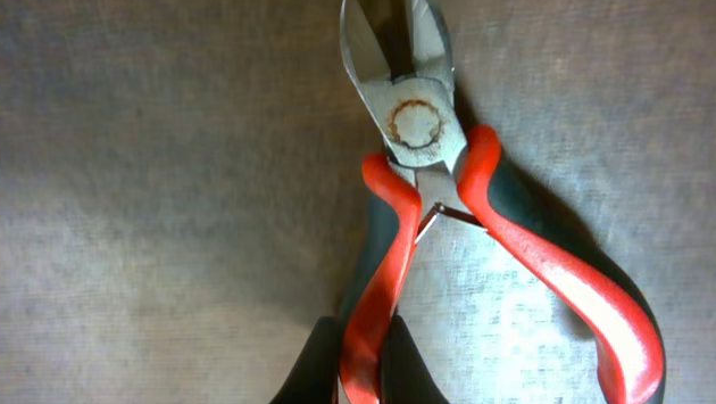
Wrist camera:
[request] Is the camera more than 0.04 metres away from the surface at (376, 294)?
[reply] yes
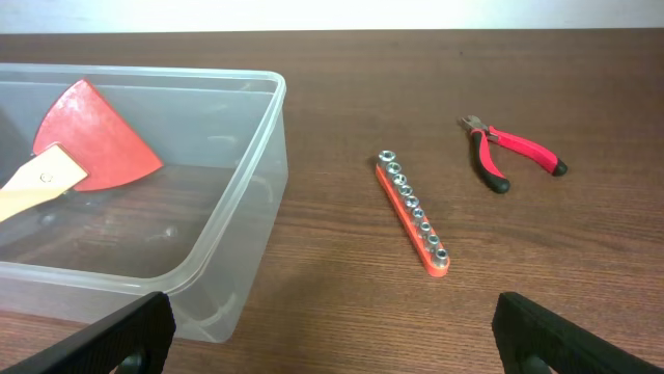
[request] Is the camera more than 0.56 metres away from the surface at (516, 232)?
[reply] no
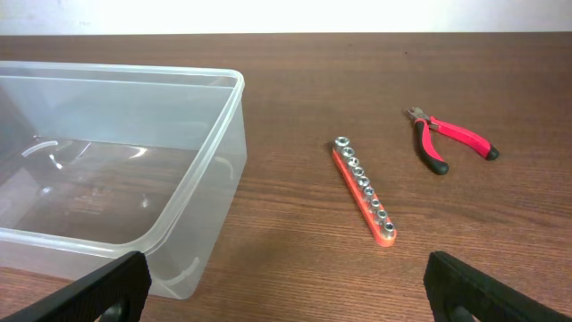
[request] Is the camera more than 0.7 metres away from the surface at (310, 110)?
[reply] no
